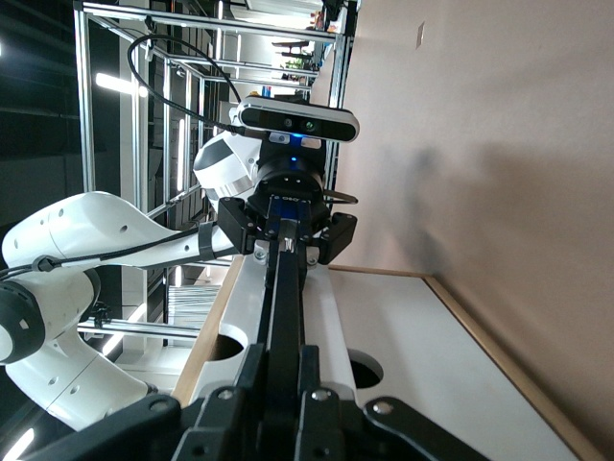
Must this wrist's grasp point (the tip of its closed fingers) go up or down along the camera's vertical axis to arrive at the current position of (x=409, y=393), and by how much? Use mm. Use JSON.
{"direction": "down", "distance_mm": 33}

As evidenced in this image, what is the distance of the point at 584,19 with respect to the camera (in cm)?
21.9

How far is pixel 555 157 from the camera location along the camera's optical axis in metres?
0.23

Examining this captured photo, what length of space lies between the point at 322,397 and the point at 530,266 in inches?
7.64

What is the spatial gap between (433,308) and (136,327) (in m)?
1.32

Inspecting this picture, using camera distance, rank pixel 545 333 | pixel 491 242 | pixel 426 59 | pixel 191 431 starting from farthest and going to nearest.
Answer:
pixel 426 59 → pixel 491 242 → pixel 545 333 → pixel 191 431

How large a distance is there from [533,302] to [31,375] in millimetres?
615

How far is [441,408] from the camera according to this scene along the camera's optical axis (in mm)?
204

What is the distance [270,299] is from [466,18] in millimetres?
347

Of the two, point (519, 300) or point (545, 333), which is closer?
point (545, 333)

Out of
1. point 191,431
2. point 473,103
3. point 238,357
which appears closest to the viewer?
point 191,431

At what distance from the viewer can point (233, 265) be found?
0.34 m

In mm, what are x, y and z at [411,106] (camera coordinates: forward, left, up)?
(529, -145, 180)

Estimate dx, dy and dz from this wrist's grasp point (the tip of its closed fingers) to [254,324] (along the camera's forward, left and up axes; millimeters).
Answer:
(74, 24, 1)

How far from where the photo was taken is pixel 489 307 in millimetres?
287

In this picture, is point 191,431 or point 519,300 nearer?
point 191,431

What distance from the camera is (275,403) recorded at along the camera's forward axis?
0.434ft

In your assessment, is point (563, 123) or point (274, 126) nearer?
point (563, 123)

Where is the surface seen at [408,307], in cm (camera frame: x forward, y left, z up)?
(31.9, -8.5, -6.5)

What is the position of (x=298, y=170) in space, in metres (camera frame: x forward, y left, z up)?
(0.313, 0.009, 0.052)

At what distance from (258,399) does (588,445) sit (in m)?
0.17

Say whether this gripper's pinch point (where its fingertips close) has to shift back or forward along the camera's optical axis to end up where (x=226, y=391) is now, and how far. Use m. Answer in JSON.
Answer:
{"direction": "back", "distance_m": 0.045}

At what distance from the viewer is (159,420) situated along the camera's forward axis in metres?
0.10

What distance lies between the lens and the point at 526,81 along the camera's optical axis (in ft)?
0.88

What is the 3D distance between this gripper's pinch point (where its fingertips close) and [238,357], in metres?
0.04

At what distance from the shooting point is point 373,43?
852mm

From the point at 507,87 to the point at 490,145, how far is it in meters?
0.04
